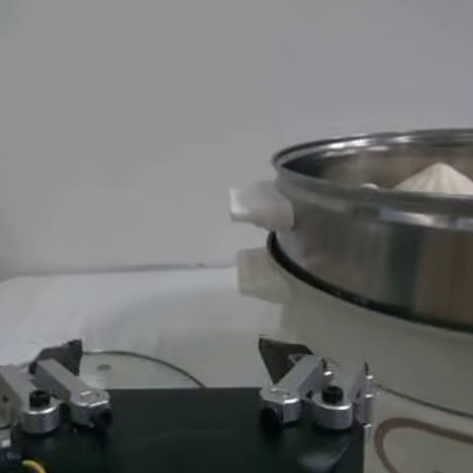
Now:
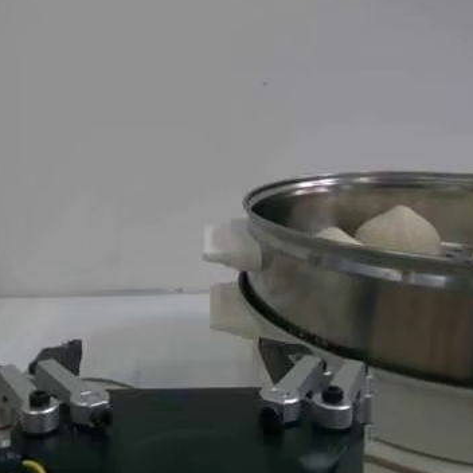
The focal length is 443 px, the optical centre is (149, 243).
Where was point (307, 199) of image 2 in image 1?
[337, 161]
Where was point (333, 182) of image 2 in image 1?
[366, 142]
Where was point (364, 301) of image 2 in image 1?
[406, 253]
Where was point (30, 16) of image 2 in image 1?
out of view
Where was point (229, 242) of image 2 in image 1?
[257, 201]
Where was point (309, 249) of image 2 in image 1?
[345, 200]
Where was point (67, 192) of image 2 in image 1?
[84, 167]
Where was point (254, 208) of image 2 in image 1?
[284, 165]
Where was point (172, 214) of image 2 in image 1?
[192, 186]
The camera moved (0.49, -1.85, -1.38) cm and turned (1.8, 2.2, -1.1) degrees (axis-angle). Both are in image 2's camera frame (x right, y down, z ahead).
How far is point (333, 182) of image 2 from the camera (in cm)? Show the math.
In image 1: (366, 142)
Lens distortion: small
With the camera's turn undone = (366, 142) rotated by (-1.8, -2.2, 1.1) degrees = (346, 162)
Shift in y = 162 - 182 = -20 px
Pixels from centre = 162 - 243 = -81 px
Depth = (focal length · move down - pixels from centre · move ahead) / shift = (443 · (-1.85) - (-81) · (-1.38)) / (-20) = (-819.55 - 111.78) / (-20) = -931.33 / (-20) = 46.6 cm
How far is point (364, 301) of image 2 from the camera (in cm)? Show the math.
In image 1: (406, 253)
Lens distortion: small
With the camera's turn undone = (406, 253) rotated by (-1.8, -2.2, 1.1) degrees = (384, 271)
Shift in y = 271 - 301 = -30 px
Pixels from centre = 271 - 243 = 28 px
Depth = (focal length · move down - pixels from centre · move ahead) / shift = (443 · (-1.85) - 28 · (-1.38)) / (-30) = (-819.55 - (-38.64)) / (-30) = -780.91 / (-30) = 26.0 cm
